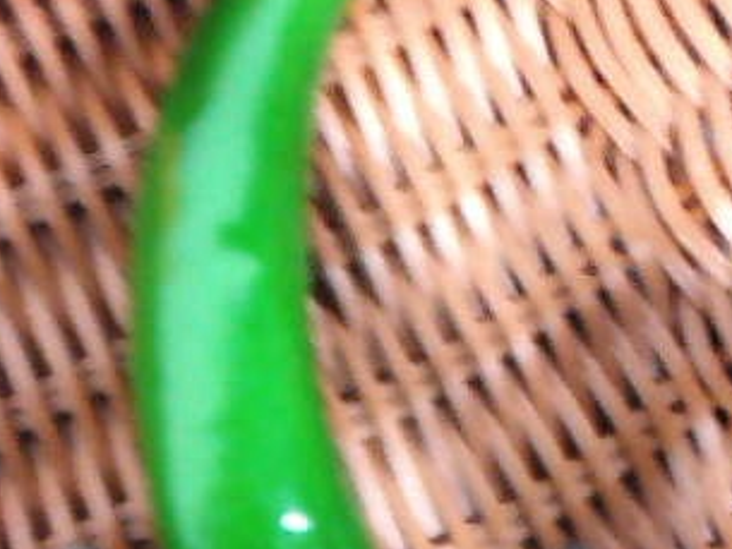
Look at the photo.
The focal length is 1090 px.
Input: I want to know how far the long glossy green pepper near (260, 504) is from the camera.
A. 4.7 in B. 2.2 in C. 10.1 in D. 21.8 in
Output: A. 4.7 in
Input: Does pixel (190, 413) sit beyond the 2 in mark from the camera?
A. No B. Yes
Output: B. Yes
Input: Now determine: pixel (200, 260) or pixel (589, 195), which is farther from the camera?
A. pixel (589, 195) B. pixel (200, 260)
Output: A. pixel (589, 195)
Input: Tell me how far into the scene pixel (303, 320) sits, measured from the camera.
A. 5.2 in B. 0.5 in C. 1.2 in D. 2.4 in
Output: A. 5.2 in
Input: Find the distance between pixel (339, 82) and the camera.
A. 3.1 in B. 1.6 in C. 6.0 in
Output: C. 6.0 in
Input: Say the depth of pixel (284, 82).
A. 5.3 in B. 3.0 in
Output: A. 5.3 in
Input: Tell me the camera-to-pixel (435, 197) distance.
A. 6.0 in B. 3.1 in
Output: A. 6.0 in
